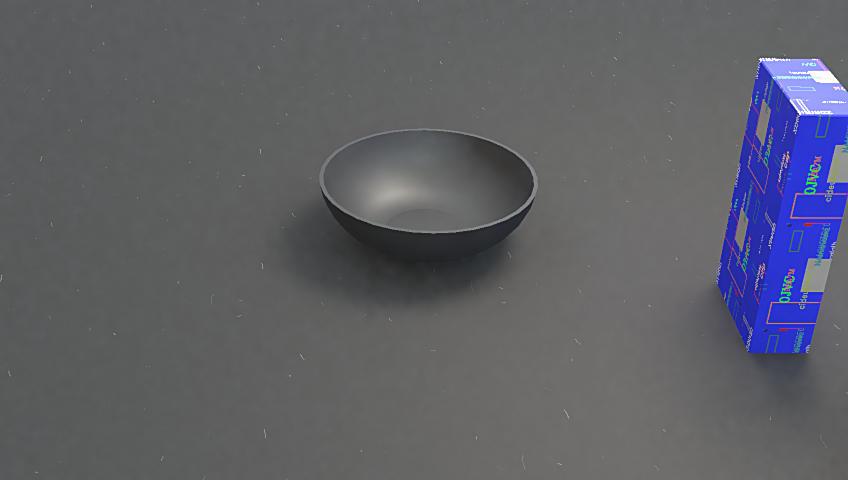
For my depth test, please say which of the box seen at column 786, row 205 and the bowl seen at column 428, row 192 is the farther object.
Probably the bowl.
From the viewpoint of this shot, is pixel column 409, row 21 under 280 cm away?
Yep
Looking at this photo, would you say pixel column 712, row 295 is nearer to the camera than pixel column 314, row 169?
Yep
Tell me the distance from the camera to pixel column 499, row 182.
Looks like 90.7 cm.
how far between pixel column 634, row 136 and the bowl seen at column 428, row 192
Somewhere around 22.9 cm.
Depth check: which is nearer the camera, pixel column 519, row 201 or pixel column 634, row 136?
It looks like pixel column 519, row 201 is nearer.
For this image, determine the depth of pixel column 455, row 102.
About 109.6 cm from the camera.
